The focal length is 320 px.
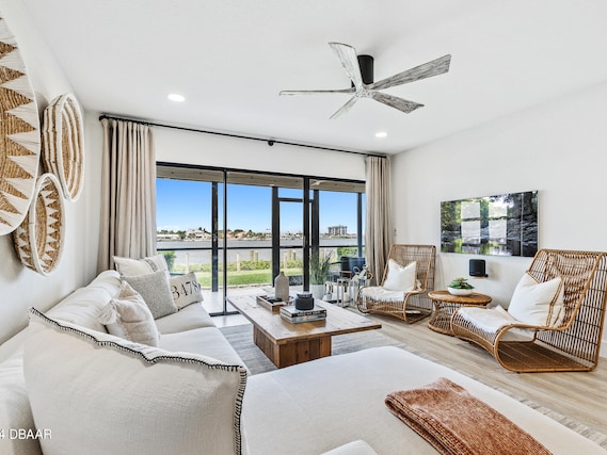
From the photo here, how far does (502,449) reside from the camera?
0.98 meters

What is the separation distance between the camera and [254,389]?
4.54 ft

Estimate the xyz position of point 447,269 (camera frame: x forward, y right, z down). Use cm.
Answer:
(451, 206, 59)

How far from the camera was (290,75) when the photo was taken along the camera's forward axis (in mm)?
2728

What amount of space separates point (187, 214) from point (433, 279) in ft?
12.1

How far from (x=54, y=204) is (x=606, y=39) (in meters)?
3.84

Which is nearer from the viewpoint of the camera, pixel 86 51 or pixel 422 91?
pixel 86 51

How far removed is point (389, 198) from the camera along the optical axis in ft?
17.9

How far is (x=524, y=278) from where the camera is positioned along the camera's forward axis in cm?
316

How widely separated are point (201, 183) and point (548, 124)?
13.8 ft

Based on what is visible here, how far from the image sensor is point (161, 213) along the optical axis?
4309 mm

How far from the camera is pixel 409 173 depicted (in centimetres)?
522

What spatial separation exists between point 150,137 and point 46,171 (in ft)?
7.20

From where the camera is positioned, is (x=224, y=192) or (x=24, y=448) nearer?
(x=24, y=448)

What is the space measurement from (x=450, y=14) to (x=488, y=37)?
0.44m

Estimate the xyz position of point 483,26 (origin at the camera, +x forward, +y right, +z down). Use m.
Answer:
(2.07, 1.19, -1.33)

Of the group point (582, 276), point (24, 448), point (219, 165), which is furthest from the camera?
point (219, 165)

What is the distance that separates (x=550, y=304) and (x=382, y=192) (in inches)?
119

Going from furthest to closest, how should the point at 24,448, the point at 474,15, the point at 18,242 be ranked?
1. the point at 474,15
2. the point at 18,242
3. the point at 24,448

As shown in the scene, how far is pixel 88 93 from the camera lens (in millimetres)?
3100

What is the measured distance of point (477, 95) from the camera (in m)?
3.12

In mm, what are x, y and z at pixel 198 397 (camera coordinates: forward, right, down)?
(570, -187, 306)
